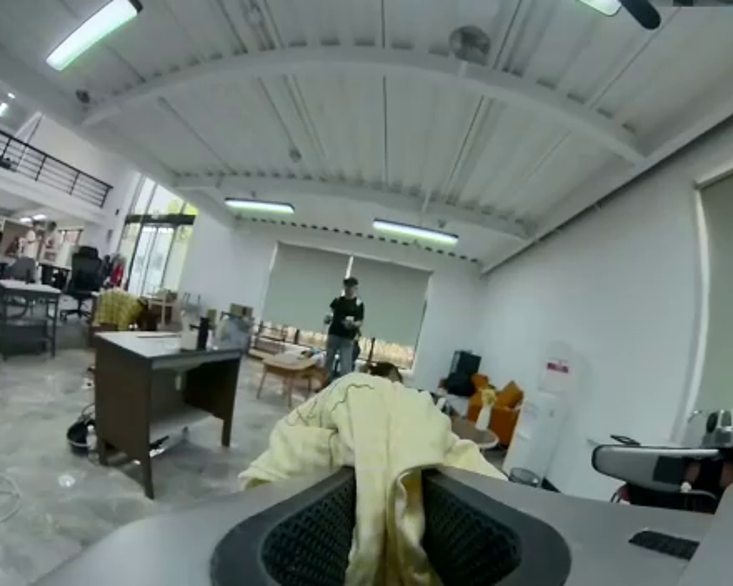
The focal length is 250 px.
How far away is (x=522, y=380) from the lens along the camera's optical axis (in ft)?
8.39

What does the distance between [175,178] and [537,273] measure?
18.238 feet

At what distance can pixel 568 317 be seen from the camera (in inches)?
81.54

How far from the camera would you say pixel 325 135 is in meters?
2.49

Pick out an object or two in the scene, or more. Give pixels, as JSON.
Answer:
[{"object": "cloth", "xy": [383, 470]}]

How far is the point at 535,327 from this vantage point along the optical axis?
2.64 metres

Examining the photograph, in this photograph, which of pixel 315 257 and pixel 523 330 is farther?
pixel 315 257

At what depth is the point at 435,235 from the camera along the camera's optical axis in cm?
338.9

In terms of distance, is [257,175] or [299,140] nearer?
[299,140]

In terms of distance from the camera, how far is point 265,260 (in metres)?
4.69

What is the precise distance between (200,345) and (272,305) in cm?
350.0

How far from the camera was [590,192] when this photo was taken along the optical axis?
6.101 ft

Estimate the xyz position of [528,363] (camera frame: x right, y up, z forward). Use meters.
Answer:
(1.906, -0.767, 2.539)

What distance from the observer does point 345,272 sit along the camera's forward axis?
4622mm

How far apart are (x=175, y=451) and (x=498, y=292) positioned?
4.57 m

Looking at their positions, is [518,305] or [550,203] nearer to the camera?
[550,203]

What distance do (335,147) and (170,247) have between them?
4172mm

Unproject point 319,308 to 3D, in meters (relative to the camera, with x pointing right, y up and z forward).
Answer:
(-0.860, -0.273, 4.554)
